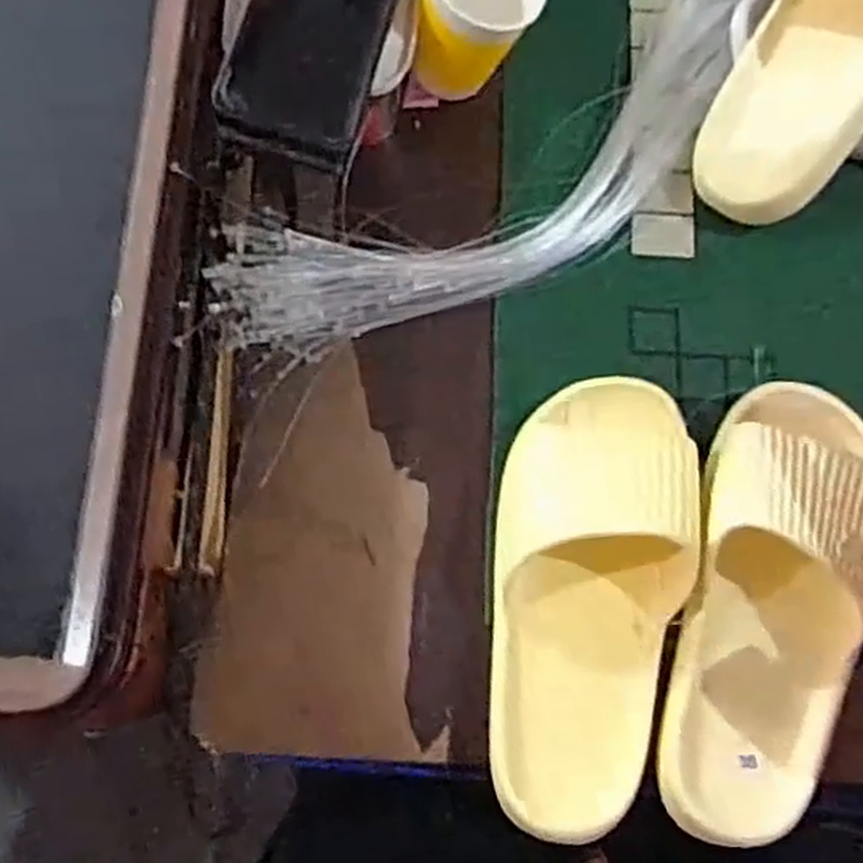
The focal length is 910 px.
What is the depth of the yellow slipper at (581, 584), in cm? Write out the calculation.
Opposite edges: (601, 377), (579, 846)
Physical size parallel to the image plane ≈ 24.7 cm
Size in pixels = sqrt((601 - 579)^2 + (846 - 377)^2) = 470 px
Depth = focal length * physical size / size in pixels = 910 * 24.7 / 470 = 47.8 cm
